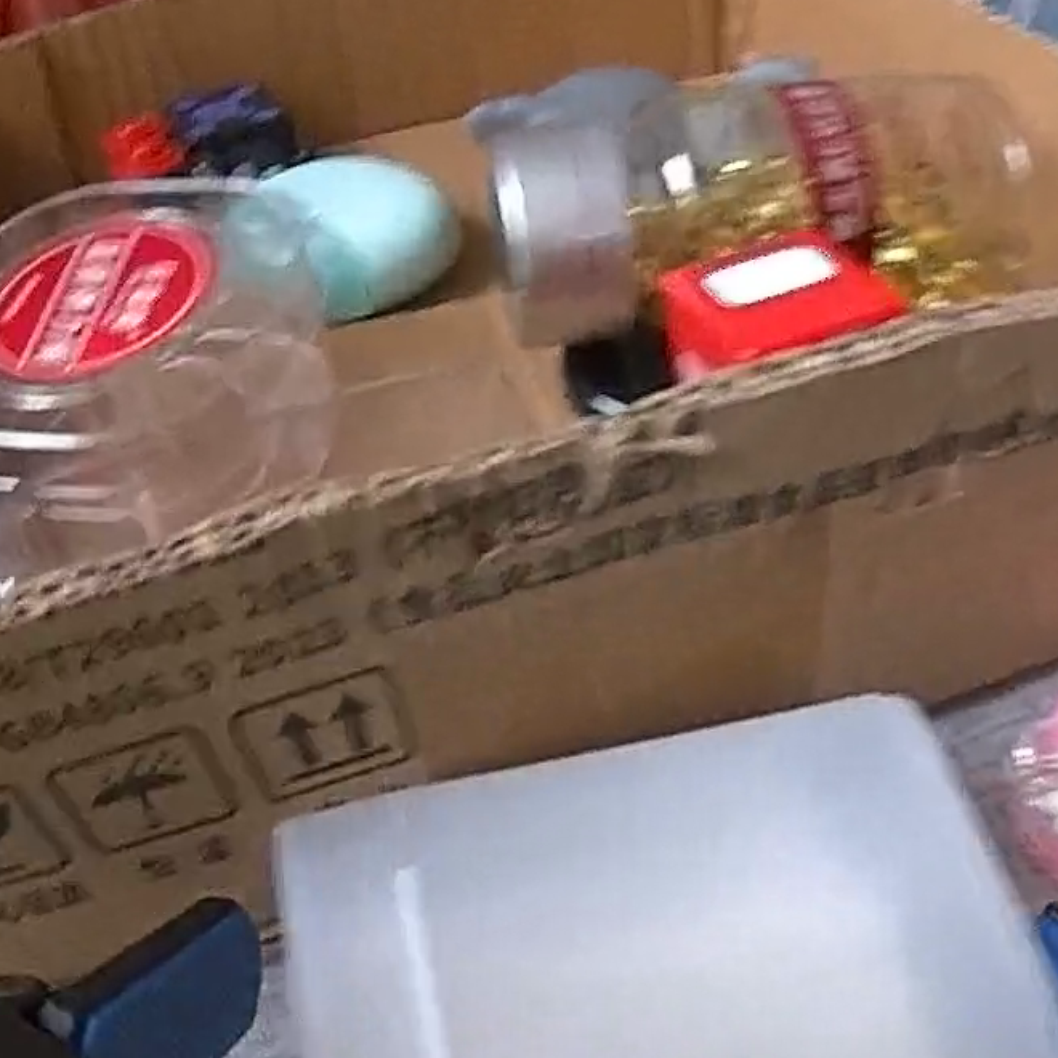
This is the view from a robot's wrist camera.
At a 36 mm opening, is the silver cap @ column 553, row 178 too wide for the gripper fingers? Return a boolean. false
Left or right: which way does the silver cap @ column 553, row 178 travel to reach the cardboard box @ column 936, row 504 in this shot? right
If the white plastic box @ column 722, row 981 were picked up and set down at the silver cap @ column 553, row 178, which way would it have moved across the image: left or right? left
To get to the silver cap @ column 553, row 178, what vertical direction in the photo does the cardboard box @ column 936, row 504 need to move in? up
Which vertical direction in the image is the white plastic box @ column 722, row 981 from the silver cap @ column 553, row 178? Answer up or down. down
